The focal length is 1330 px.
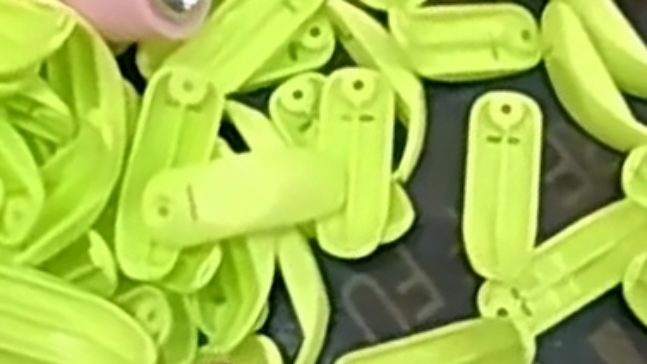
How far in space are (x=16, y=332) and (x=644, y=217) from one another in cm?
12.7

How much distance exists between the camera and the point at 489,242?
27.8 centimetres

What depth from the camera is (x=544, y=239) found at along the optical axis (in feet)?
0.911

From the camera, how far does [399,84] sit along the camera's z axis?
0.276 metres

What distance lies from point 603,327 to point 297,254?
0.221 ft

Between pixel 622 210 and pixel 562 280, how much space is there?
1.9cm

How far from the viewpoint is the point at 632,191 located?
271 millimetres

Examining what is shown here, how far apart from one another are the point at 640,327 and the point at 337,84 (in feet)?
0.268

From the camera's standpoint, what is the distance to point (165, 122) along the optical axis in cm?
26.2

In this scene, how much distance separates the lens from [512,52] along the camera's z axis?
0.946 ft

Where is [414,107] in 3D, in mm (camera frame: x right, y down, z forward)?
(19, -16, 277)

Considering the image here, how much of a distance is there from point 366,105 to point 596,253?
0.057m

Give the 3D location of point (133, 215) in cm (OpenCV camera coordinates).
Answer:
(-3.8, 0.7, 26.5)

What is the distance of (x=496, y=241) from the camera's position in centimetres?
27.7

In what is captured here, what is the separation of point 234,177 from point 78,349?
0.045 m

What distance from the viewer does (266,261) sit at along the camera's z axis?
267 millimetres

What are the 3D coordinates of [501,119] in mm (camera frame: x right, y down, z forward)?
(38, -13, 283)

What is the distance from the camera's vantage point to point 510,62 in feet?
0.945
